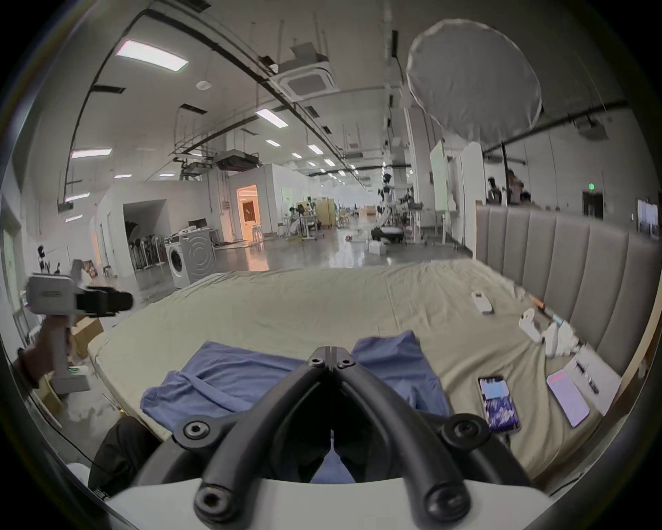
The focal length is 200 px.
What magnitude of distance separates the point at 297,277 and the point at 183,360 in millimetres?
736

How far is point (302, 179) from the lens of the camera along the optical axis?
752.8 centimetres

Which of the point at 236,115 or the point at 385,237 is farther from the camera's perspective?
the point at 236,115

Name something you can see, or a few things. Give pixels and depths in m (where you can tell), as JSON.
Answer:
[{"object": "shirt", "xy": [233, 373], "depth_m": 0.406}, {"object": "remote", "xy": [481, 302], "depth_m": 0.556}, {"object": "grey padded headboard", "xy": [572, 258]}]

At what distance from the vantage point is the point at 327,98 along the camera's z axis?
521.9 cm

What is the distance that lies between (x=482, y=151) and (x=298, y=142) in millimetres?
7051

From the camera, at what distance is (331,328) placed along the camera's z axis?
1.917 feet

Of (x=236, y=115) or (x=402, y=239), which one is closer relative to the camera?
(x=402, y=239)

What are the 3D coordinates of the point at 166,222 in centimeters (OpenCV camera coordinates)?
(-600.0, -155.0, 536.5)

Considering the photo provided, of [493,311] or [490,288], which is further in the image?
[490,288]

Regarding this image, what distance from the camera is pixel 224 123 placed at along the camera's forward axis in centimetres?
539.1

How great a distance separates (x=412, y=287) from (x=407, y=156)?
7.582 metres

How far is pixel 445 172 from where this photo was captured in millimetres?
3171

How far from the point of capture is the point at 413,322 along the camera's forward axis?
21.67 inches

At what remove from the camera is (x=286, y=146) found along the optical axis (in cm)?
703.1

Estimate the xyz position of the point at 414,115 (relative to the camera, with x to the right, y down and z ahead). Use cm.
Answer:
(261.1, -467.4, 458.7)

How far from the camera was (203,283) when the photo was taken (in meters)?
1.177

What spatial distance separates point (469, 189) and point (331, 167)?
6052mm
